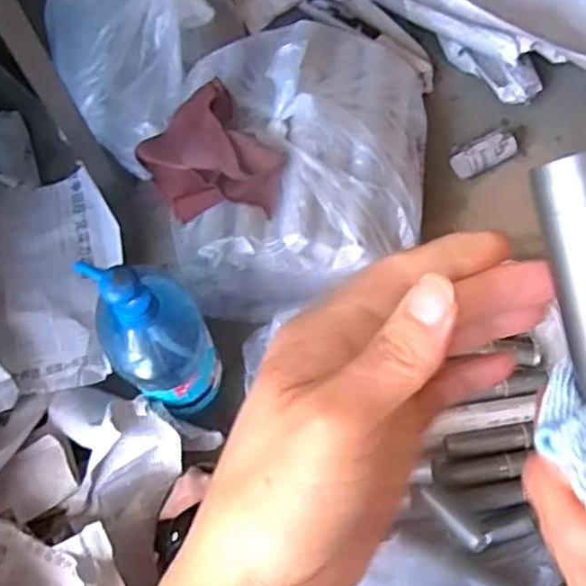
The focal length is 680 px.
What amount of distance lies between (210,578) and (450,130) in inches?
29.91

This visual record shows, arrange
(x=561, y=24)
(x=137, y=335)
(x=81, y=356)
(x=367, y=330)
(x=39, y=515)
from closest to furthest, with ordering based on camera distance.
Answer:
(x=367, y=330)
(x=137, y=335)
(x=39, y=515)
(x=81, y=356)
(x=561, y=24)

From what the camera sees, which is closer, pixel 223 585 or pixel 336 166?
pixel 223 585

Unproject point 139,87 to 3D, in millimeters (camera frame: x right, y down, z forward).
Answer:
(-173, -231, 776)

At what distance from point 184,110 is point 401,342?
23.05 inches

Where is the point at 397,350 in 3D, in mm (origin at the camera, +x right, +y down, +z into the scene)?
(31, 17, 197)

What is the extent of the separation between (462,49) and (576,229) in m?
0.728

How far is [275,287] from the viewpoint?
71.8 cm

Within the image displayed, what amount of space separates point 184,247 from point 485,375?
0.491 metres

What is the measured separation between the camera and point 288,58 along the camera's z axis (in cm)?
71.2

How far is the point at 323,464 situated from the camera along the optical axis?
18.6 cm

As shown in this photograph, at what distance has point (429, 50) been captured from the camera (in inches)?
34.94

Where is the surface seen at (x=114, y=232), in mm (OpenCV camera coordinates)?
(-209, -71, 804)

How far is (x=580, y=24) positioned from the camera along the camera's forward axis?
0.810 metres

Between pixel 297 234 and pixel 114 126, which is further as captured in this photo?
pixel 114 126

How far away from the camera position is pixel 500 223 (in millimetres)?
830

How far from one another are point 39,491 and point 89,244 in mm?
284

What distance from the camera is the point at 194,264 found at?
695 mm

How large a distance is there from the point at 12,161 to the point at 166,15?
0.271 m

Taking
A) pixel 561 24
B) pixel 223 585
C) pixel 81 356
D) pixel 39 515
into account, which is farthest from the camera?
pixel 561 24

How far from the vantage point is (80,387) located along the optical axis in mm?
713

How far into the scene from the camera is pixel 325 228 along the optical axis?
0.683m

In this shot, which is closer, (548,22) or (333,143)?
(333,143)
